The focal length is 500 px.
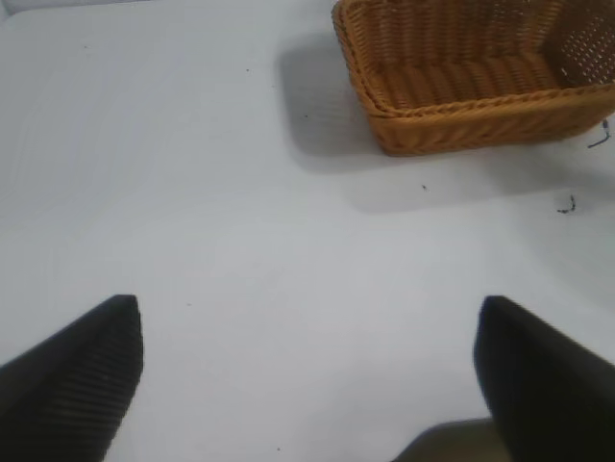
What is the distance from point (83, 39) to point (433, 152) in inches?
16.53

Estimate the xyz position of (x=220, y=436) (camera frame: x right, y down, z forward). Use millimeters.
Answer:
(-60, 140, 321)

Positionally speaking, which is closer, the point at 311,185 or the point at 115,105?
the point at 311,185

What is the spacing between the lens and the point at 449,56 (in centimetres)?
52.9

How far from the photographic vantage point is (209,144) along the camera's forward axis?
476mm

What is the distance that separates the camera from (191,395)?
1.106ft

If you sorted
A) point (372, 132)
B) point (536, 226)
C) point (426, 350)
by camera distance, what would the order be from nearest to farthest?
point (426, 350), point (536, 226), point (372, 132)

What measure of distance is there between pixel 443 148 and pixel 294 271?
0.598 feet

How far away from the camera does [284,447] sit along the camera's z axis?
0.316m

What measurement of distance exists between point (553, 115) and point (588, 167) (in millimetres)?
71

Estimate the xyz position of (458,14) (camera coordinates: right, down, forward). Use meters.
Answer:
(0.145, -0.203, 0.500)

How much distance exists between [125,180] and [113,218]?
1.67 inches

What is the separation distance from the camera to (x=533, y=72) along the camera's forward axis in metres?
0.523

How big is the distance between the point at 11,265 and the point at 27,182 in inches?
3.45

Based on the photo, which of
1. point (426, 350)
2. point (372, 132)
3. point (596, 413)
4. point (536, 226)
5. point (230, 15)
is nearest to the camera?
point (596, 413)

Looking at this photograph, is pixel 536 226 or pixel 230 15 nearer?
pixel 536 226

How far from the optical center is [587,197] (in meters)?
0.434

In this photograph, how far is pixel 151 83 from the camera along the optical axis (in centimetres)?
52.9

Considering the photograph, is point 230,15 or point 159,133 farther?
point 230,15

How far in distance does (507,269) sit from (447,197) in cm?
8.0

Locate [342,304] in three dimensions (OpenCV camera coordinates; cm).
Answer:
(2.2, 6.5, 37.3)

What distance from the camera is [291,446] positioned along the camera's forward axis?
31.6cm

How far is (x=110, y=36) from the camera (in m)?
0.579
